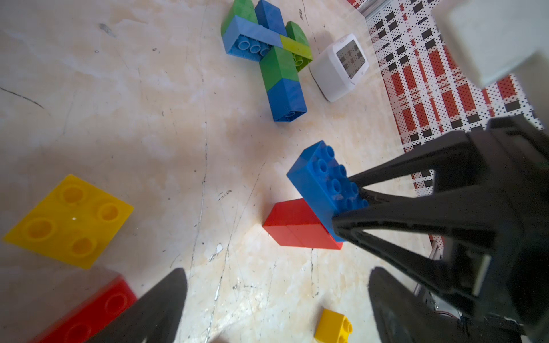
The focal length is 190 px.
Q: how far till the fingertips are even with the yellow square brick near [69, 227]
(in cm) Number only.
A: 0.5
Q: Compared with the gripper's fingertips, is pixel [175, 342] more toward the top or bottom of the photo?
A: bottom
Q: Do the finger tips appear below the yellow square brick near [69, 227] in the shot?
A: yes
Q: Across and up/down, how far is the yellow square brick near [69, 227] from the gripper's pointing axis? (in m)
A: left: 0.095, then up: 0.026
